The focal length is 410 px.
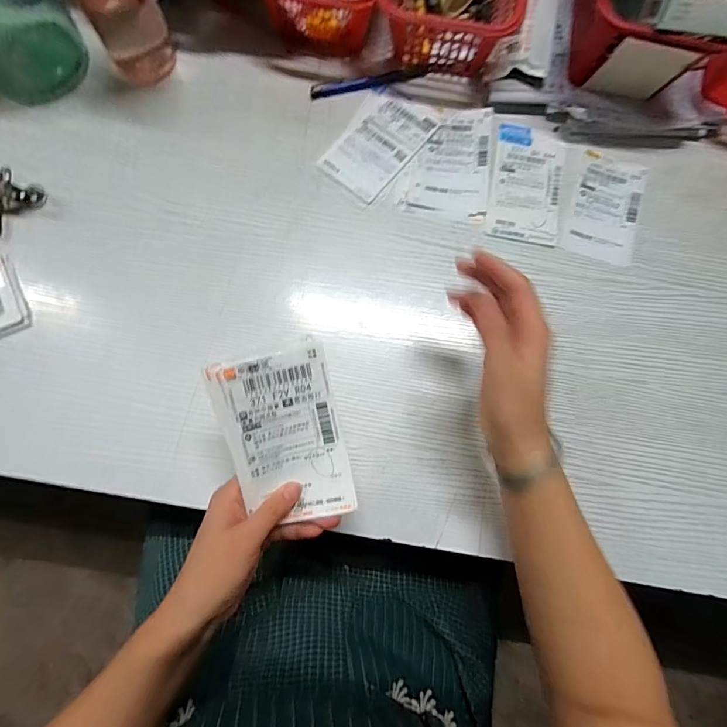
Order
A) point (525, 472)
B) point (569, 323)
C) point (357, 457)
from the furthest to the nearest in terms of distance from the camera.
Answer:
1. point (569, 323)
2. point (357, 457)
3. point (525, 472)

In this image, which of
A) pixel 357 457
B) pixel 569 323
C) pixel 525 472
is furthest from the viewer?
pixel 569 323

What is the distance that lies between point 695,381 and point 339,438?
0.38 m

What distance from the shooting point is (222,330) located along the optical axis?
0.43 metres

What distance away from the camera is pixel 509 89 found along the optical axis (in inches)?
18.06

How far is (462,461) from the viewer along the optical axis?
1.312ft

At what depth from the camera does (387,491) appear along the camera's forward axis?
1.284ft

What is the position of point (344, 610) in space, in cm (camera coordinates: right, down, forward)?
(-2.0, 26.6, 44.2)

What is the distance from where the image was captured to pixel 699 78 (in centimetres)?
47.7

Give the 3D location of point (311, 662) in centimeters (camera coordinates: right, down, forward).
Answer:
(-4.9, 27.8, 38.2)

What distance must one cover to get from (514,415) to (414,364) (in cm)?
14.7

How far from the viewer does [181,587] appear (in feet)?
0.94

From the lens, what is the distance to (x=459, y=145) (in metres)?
0.46

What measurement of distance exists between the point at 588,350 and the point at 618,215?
0.528 ft

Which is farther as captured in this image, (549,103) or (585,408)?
(549,103)

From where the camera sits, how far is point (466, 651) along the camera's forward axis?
17.22 inches

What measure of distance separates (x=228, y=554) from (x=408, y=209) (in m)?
0.37

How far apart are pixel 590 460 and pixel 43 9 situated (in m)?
0.74

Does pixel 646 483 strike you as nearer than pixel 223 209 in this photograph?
Yes

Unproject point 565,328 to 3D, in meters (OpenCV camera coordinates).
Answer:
(0.212, -0.037, 0.432)

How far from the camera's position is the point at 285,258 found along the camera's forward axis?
1.429ft

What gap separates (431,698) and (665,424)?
344 mm

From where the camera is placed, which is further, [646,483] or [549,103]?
[549,103]
